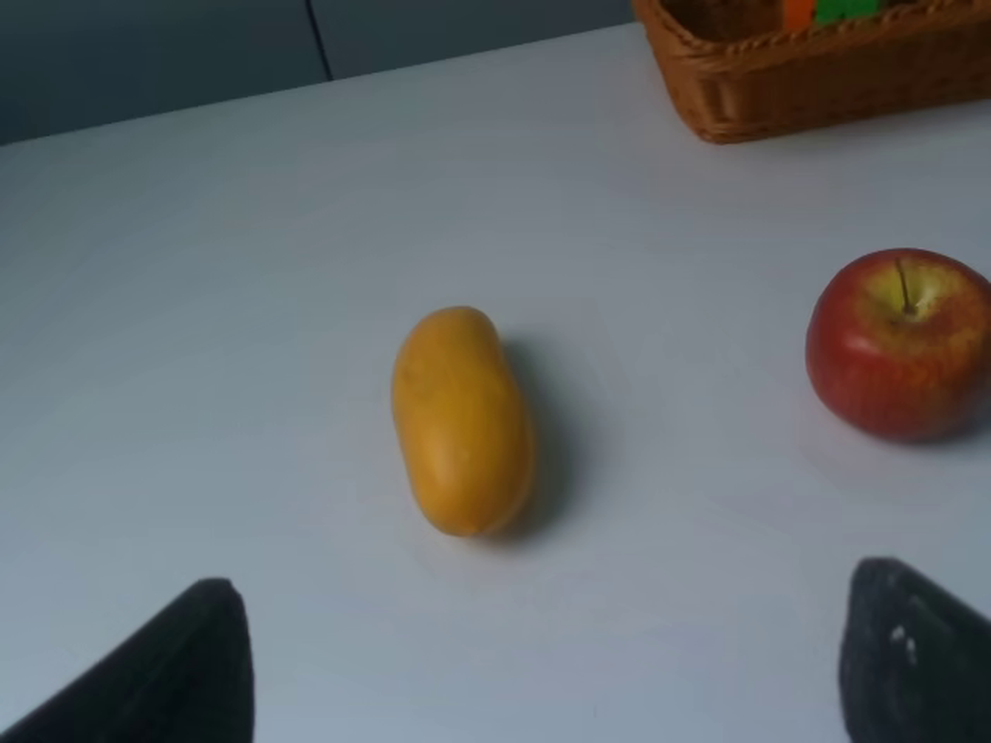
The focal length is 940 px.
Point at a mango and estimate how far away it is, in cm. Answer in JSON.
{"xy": [460, 418], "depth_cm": 40.2}
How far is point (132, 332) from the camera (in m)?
0.536
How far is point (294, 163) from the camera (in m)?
0.622
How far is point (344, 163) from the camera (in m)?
0.615
